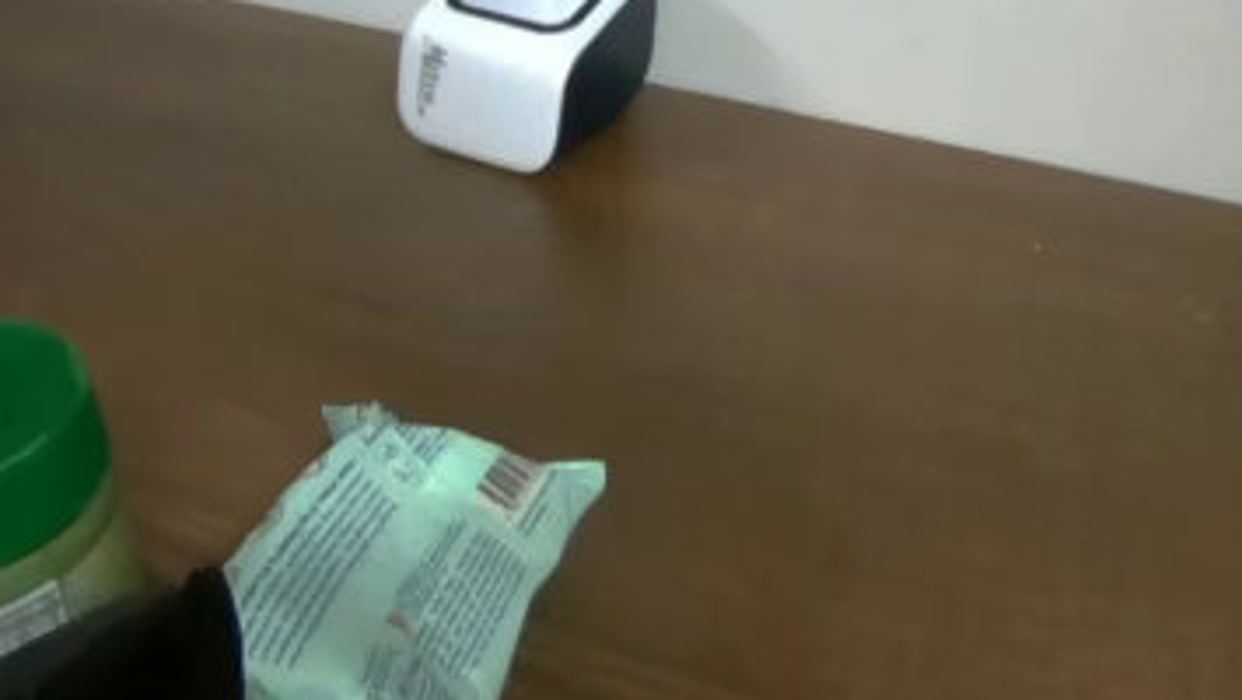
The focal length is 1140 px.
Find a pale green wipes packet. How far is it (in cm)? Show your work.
Position in the image: (390, 565)
Edges: (259, 525), (511, 647)
Size in pixels = sqrt((511 - 259)**2 + (647 - 525)**2) = 280 px
Physical size ~ 6.6 cm
Depth = focal length * physical size / size in pixels = 1140 * 6.6 / 280 = 26.9 cm
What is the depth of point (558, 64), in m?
0.52
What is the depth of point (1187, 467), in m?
0.40
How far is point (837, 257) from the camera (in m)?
0.51
